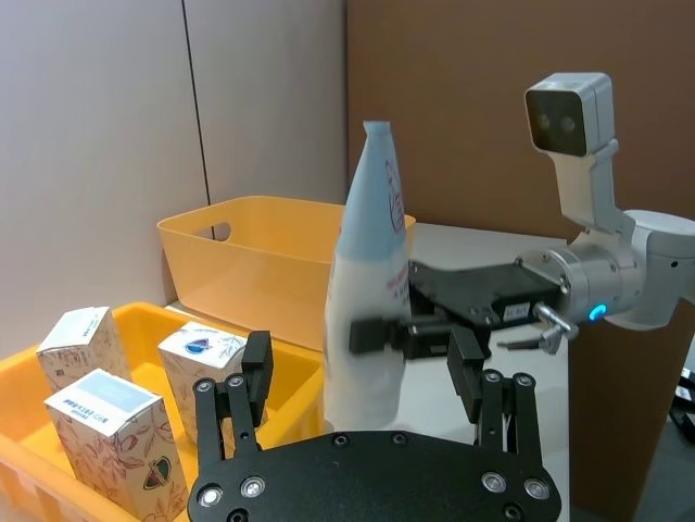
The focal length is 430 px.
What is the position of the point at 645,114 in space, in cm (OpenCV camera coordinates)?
(50.2, -24.9, 71.0)

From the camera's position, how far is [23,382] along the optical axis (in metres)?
0.348

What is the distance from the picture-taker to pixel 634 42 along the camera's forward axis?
68.6 centimetres

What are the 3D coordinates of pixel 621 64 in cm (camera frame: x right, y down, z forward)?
(45.8, -32.9, 70.3)

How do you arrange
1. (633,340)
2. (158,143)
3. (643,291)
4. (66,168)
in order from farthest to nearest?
(633,340)
(158,143)
(66,168)
(643,291)

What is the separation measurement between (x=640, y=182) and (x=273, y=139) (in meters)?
0.651

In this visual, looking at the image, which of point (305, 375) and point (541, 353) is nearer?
point (305, 375)

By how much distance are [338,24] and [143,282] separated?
673 millimetres

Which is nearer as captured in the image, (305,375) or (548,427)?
(305,375)

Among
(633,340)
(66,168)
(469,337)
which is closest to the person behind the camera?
(469,337)

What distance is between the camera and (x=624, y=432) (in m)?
0.900

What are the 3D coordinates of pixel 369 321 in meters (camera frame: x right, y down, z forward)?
(0.012, 0.030, 0.224)

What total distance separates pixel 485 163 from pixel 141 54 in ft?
2.077

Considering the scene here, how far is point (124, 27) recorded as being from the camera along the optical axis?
1.556 ft

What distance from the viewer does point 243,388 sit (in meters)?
0.159

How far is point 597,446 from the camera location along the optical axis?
940 millimetres

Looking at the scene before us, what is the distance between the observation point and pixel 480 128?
83.9 cm

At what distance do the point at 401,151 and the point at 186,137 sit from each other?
0.494 metres

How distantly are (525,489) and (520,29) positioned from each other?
83.6 cm

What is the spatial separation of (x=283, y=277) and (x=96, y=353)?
0.185 metres

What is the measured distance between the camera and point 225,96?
0.635 meters

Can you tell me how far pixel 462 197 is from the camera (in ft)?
2.951

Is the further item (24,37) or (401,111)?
(401,111)
